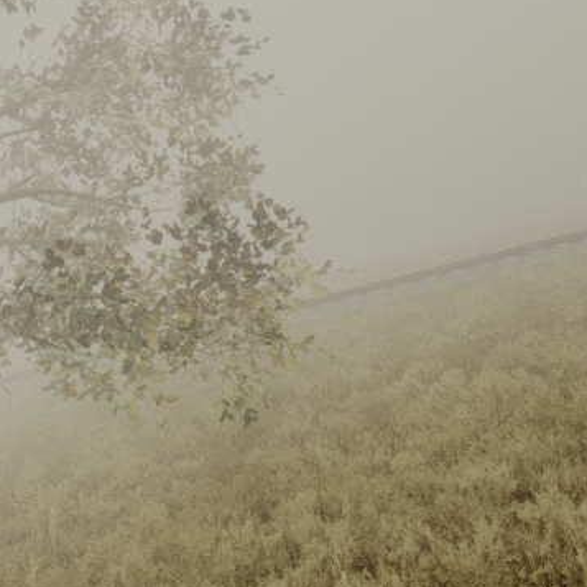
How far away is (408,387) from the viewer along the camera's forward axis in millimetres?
9656

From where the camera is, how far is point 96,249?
372 inches

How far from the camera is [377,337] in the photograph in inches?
578

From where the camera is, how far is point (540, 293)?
14673 mm

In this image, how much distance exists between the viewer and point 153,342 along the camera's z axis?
7.50 meters

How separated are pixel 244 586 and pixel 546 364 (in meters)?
5.75

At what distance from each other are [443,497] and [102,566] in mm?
3890

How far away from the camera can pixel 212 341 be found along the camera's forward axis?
25.5ft

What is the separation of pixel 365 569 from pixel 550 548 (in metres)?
1.56

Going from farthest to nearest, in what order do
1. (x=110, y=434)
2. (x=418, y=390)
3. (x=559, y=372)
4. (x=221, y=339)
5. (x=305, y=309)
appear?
(x=305, y=309), (x=110, y=434), (x=418, y=390), (x=559, y=372), (x=221, y=339)

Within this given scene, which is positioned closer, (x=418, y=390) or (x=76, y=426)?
(x=418, y=390)

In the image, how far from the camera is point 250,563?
564 centimetres

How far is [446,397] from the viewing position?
893 centimetres

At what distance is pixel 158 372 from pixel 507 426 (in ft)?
15.9

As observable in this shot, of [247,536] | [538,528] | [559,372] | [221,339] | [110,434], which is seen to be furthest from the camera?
[110,434]

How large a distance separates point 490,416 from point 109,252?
18.6 ft

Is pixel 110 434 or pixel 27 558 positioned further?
pixel 110 434

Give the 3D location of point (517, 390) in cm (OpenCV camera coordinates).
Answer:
(335, 137, 833)

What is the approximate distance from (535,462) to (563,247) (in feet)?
55.8

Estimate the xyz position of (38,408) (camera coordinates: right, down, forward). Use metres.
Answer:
(-8.12, 3.49, 17.58)

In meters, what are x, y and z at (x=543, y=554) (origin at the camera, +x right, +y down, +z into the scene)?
(1.97, 2.00, 4.62)

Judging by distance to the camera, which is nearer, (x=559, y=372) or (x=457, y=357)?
(x=559, y=372)

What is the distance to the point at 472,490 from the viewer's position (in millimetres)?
5788
